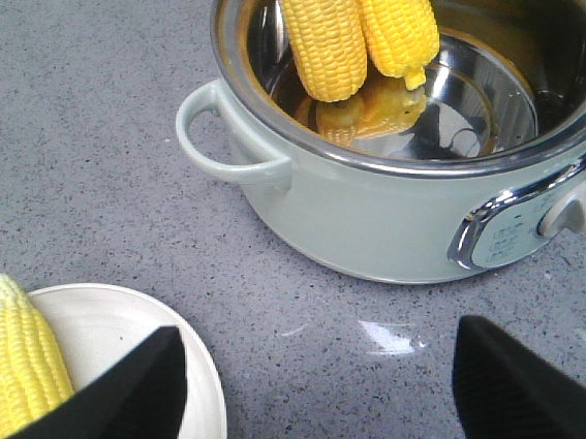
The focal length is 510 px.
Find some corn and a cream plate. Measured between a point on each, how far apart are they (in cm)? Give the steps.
Corn: pixel (400, 30), depth ≈ 33.3 cm
Cream plate: pixel (99, 320), depth ≈ 33.1 cm
Difference in the image plane ≈ 27.0 cm
Depth difference = 33.3 - 33.1 = 0.2 cm
Straight-line distance = sqrt(difference in the image plane^2 + depth difference^2) = sqrt(27.0^2 + 0.2^2) = 27.0 cm
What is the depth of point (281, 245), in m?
0.374
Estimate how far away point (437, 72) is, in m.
0.395
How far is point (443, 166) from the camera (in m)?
0.236
